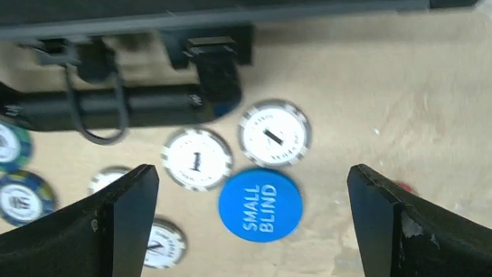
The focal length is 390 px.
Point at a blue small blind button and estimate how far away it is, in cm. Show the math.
Position in the image: (261, 198)
Opposite edges: (218, 205), (303, 205)
Apparent size = 303 - 218 = 85 px
Real size: about 5.0 cm
Depth = focal length * real size / apparent size = 390 * 5.0 / 85 = 22.9 cm
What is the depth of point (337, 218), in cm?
23.7
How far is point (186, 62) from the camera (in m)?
0.16
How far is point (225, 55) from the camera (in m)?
0.16
